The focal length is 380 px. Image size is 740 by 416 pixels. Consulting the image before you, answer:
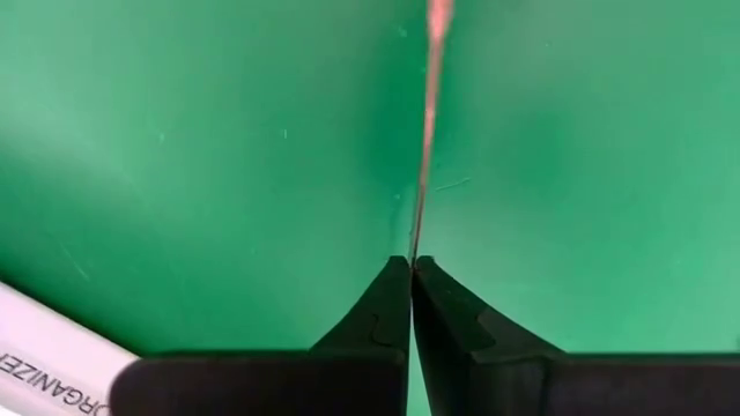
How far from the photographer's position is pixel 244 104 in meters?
0.125

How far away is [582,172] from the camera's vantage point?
0.410 ft

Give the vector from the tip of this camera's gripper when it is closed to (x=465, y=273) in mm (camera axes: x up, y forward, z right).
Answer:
(-6, 34, 26)

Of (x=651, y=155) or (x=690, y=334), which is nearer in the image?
(x=651, y=155)

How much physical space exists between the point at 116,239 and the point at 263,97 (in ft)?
0.286

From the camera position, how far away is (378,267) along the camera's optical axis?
14.5cm

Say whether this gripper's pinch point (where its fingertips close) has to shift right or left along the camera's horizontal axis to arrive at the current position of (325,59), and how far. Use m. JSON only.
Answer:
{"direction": "left", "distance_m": 0.025}

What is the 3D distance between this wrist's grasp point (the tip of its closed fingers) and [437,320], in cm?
3.6

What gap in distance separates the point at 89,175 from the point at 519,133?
156 mm

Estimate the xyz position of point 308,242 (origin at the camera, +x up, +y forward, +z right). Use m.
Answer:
(-0.012, 0.143, -0.024)

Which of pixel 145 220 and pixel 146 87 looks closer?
pixel 146 87

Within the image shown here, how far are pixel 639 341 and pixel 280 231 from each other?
0.495 ft

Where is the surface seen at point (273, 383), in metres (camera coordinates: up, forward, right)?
(-0.016, 0.035, -0.009)

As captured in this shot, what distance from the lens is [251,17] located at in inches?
4.49

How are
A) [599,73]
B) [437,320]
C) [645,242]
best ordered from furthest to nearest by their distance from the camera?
[645,242] > [599,73] > [437,320]

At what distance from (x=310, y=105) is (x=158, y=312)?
0.376 feet

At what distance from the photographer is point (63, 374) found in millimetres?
145

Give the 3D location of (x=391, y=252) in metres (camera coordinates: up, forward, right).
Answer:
(-0.016, 0.142, 0.008)

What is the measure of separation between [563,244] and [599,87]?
55 millimetres

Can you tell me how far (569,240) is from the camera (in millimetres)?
135

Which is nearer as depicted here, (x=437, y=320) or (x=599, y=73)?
(x=437, y=320)

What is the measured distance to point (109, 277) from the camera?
0.515ft

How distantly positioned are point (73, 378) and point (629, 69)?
0.744 ft

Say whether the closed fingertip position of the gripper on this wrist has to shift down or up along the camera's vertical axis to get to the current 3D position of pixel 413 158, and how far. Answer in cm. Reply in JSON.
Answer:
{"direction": "up", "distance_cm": 3.6}

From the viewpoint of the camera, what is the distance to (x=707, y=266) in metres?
0.135

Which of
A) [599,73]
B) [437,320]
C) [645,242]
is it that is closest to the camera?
[437,320]

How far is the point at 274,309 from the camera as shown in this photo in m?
0.157
